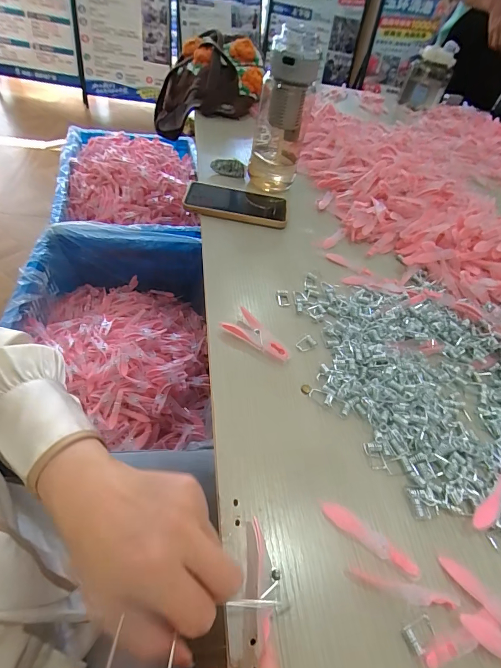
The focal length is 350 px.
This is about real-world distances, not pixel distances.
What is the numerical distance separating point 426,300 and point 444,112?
0.903 meters

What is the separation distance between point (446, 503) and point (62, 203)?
1.198 m

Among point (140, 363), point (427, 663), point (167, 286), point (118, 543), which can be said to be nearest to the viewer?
point (118, 543)

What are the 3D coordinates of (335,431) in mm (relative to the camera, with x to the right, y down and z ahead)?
(80, 93, 330)

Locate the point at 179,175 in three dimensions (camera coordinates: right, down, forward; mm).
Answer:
(-246, -551, 1215)

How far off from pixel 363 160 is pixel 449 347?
0.401 m

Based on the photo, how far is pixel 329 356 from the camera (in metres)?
0.381

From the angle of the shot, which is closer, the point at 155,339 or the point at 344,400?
the point at 344,400

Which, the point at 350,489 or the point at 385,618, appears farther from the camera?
the point at 350,489

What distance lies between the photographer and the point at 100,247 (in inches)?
38.80

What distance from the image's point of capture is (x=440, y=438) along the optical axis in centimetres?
32.8

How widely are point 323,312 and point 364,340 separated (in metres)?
0.061

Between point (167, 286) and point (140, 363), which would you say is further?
point (167, 286)

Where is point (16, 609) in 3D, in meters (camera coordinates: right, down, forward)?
(-0.143, 0.168, 0.213)

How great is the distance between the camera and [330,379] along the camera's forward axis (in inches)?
14.07

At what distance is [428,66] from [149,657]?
1.381 metres

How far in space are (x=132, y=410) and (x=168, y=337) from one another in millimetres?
220

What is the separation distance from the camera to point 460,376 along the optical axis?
38.8 cm

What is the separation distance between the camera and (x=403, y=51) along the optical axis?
2015mm

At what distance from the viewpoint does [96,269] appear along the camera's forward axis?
3.402 ft

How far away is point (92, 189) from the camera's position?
109.5 cm

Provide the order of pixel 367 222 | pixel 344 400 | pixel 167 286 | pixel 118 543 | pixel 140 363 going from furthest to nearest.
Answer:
pixel 167 286 → pixel 140 363 → pixel 367 222 → pixel 344 400 → pixel 118 543

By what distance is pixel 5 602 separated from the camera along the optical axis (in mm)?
205
